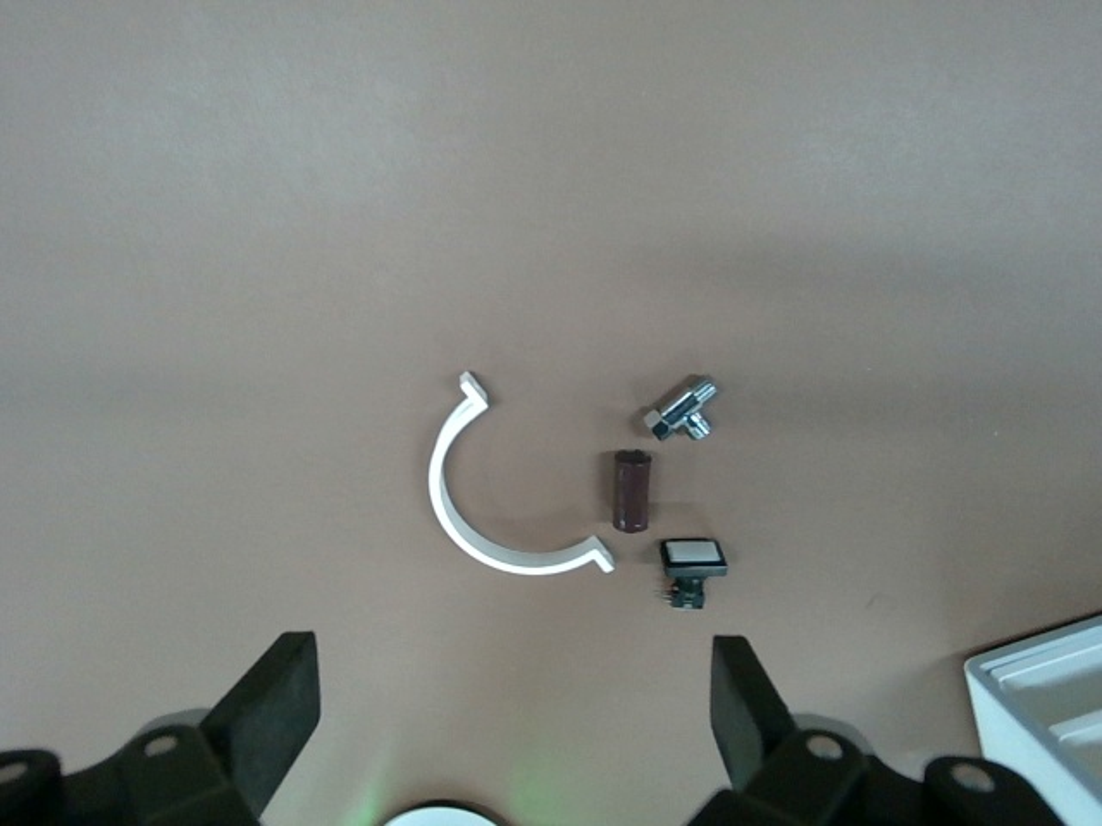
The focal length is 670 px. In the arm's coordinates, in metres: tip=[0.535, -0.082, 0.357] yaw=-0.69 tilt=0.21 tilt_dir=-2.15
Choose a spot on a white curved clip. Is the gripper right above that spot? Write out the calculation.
White curved clip: at (510, 560)
Spot straight below the gripper: (530, 360)
Offset right in the picture ≈ -0.021 m
Offset up in the picture ≈ -0.168 m
Picture right, in the arm's axes = (cos(yaw), sin(yaw)) = (cos(-0.69), sin(-0.69)) = (0.771, -0.637)
Picture up, in the arm's axes = (-sin(yaw), cos(yaw)) = (0.637, 0.771)
Move = offset right × picture right + offset up × picture up = -0.021 × (0.771, -0.637) + (-0.168) × (0.637, 0.771) = (-0.123, -0.116) m
Target = tip + move = (0.535, -0.082) + (-0.123, -0.116) = (0.412, -0.198) m
Distance to move = √((-0.123)² + (-0.116)²) = 0.169 m
Lined up (within 0.02 m)? 0.169 ≥ 0.02, so no
